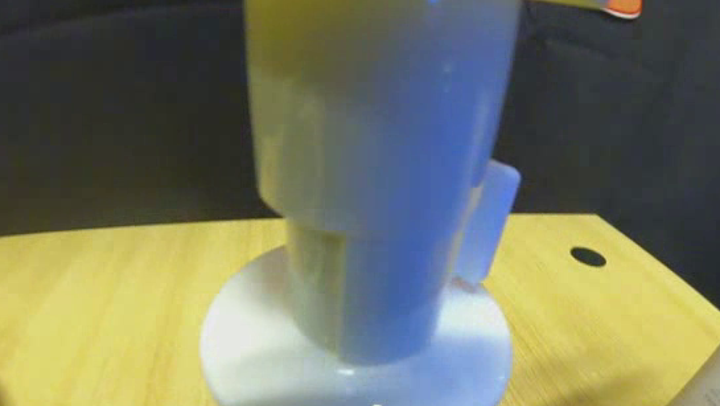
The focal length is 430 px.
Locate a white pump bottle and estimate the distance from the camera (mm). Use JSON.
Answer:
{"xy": [361, 184], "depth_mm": 51}

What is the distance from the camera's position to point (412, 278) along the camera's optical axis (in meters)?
0.060

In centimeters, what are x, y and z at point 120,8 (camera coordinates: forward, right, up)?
(36.5, -25.2, 25.5)

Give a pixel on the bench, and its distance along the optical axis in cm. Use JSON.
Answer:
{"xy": [94, 315], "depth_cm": 35.2}

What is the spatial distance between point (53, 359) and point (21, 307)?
11.3 centimetres

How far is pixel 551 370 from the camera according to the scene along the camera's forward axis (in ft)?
1.005

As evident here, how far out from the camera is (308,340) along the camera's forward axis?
0.243ft

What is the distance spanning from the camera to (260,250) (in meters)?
0.488

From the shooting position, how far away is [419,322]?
6.6 centimetres

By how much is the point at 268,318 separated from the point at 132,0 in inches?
18.21

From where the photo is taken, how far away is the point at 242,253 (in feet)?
1.573

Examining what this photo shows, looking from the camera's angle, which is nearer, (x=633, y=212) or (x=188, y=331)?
(x=188, y=331)

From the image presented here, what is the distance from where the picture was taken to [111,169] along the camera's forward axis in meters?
0.460

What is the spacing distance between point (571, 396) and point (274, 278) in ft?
1.021

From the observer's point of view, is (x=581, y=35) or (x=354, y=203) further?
(x=581, y=35)

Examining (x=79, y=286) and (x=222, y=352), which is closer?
(x=222, y=352)

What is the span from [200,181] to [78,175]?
0.532ft

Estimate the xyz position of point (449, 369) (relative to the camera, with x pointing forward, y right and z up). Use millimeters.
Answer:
(73, 18, -35)

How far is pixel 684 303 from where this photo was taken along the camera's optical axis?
451 millimetres
